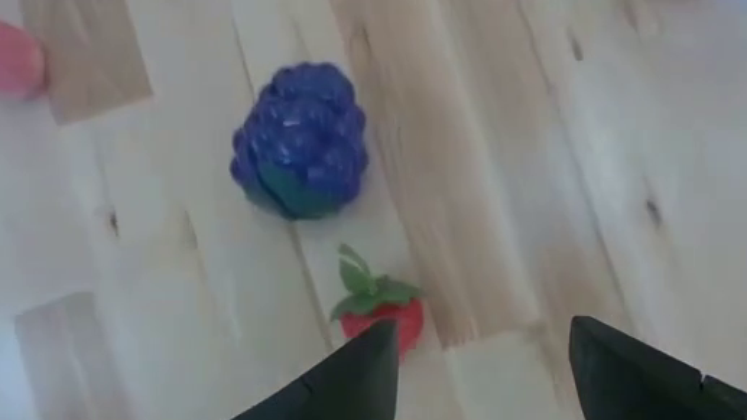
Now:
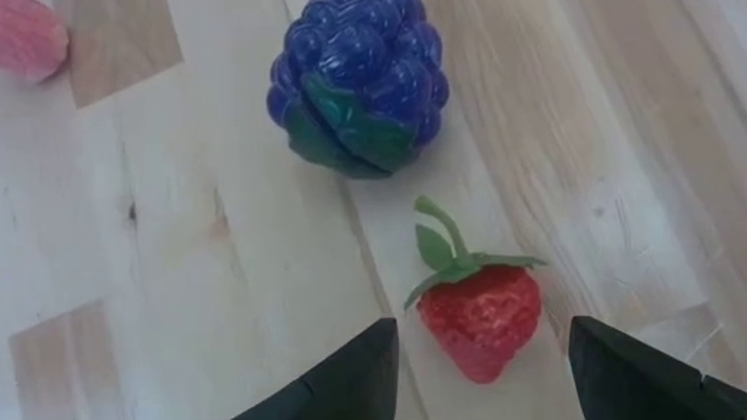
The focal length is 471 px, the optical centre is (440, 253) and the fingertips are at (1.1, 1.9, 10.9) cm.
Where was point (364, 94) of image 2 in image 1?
[303, 174]
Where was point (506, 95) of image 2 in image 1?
[416, 155]
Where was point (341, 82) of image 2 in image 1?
[286, 168]
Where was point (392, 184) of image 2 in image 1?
[325, 218]
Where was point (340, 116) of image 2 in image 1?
[285, 190]
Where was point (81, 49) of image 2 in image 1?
[57, 70]
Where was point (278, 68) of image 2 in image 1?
[239, 142]
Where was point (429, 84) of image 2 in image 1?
[352, 162]
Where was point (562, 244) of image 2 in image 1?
[447, 273]
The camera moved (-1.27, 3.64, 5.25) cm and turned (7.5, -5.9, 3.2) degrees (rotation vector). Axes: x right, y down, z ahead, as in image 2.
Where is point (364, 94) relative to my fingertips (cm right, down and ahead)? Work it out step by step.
In image 1: (303, 174)
Lens distortion: small
Without the rotation = (303, 174) rotated by (-7.5, 5.9, -3.2) degrees = (353, 244)
Shift in y = 244 - 94 = 150 px
Pixels from centre = 244 - 253 = -9 px
Depth = (focal length × move down - pixels from centre × move ahead) / shift = (471 × 3.64 - (-9) × 5.25) / 150 = (1714.44 - (-47.25)) / 150 = 1761.69 / 150 = 11.7 cm
Right of the camera = (x - centre x) × depth / focal length = (364 - 440) × 11.7 / 471 = -1.9 cm
Down from the camera = (y - centre y) × depth / focal length = (94 - 253) × 11.7 / 471 = -3.9 cm
Offset = (right, down, depth) - fingertips = (-1.9, -3.9, 11.7) - (1.1, 1.9, 10.9) = (-3.0, -5.8, 0.8) cm
Between the fingers? no
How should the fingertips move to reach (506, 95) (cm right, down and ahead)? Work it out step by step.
In image 1: (416, 155)
Lens distortion: small
Without the rotation = (416, 155) rotated by (-7.5, 5.9, -3.2) degrees = (461, 218)
Shift in y = 218 - 95 = 123 px
Pixels from centre = 218 - 253 = -35 px
Depth = (focal length × move down - pixels from centre × move ahead) / shift = (471 × 3.64 - (-35) × 5.25) / 123 = (1714.44 - (-183.75)) / 123 = 1898.19 / 123 = 15.4 cm
Right of the camera = (x - centre x) × depth / focal length = (506 - 440) × 15.4 / 471 = 2.2 cm
Down from the camera = (y - centre y) × depth / focal length = (95 - 253) × 15.4 / 471 = -5.2 cm
Offset = (right, down, depth) - fingertips = (2.2, -5.2, 15.4) - (1.1, 1.9, 10.9) = (1.1, -7.1, 4.5) cm
Between the fingers? no
